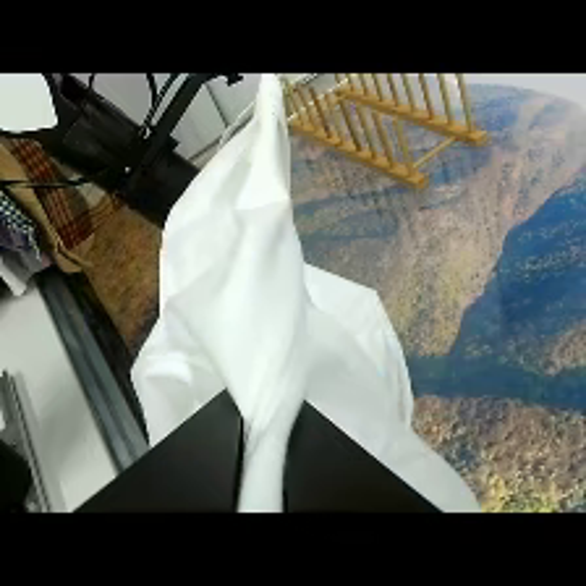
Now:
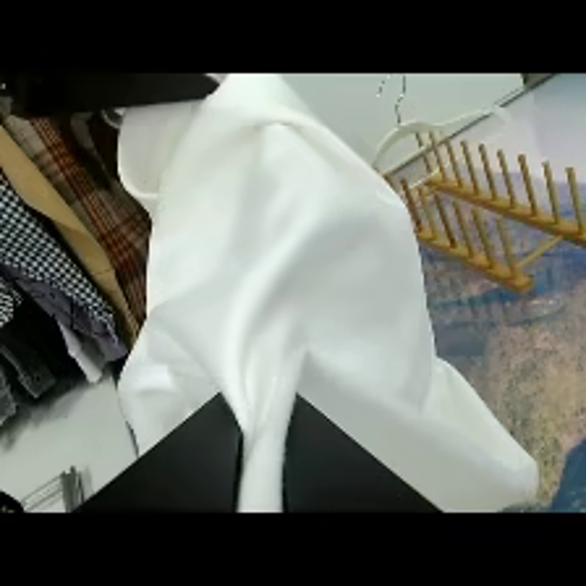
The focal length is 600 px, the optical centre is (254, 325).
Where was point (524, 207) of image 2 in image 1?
[422, 112]
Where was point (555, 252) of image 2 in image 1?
[449, 149]
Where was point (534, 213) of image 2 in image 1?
[431, 116]
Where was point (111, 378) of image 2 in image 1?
[36, 290]
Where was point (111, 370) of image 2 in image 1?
[35, 281]
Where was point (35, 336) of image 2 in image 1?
out of view
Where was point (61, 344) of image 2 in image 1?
out of view
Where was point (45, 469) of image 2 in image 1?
out of view
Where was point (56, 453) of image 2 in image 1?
out of view
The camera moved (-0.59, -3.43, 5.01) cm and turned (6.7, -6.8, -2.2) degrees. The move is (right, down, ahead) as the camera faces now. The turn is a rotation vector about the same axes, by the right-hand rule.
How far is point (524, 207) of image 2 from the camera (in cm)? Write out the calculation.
Match in image 1: (422, 112)
Lens distortion: small
Corrected for the turn = (422, 112) rotated by (-6.7, 6.8, 2.2) degrees = (502, 189)
Disparity in x = 502 - 524 = -22 px
Pixels from centre = 502 - 254 = 248 px
Depth = (focal length * move right - pixels from centre * move ahead) / disparity = (600 * (-0.59) - 248 * 5.01) / (-22) = (-354 - 1242.48) / (-22) = -1596.48 / (-22) = 72.6 cm
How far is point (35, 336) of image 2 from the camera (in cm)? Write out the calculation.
Match in image 1: out of view, so can't triangulate
Depth by eye ~ 96.3 cm
